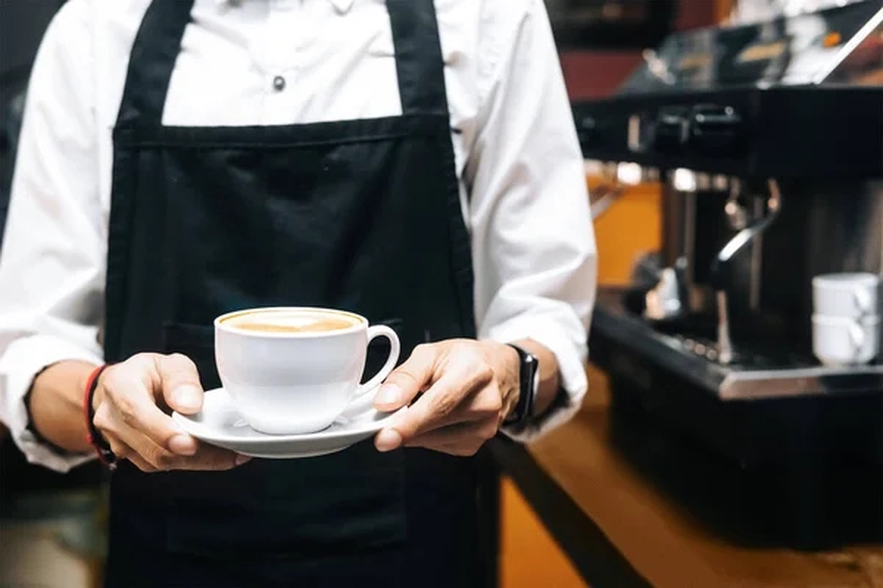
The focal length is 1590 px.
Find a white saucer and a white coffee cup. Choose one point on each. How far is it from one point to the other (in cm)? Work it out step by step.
White saucer: at (275, 447), depth ≈ 99.4 cm
White coffee cup: at (296, 365), depth ≈ 100.2 cm
Difference across the image ≈ 5.3 cm
Depth difference = 100.2 - 99.4 = 0.8 cm
Distance = sqrt(difference across the image^2 + depth difference^2) = sqrt(5.3^2 + 0.8^2) = 5.4 cm
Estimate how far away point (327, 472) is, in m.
1.229
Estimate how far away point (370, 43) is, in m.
1.280
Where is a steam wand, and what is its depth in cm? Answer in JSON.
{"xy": [724, 274], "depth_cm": 157.3}
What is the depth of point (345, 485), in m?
1.240
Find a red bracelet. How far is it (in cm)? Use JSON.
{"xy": [90, 424], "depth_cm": 115.6}
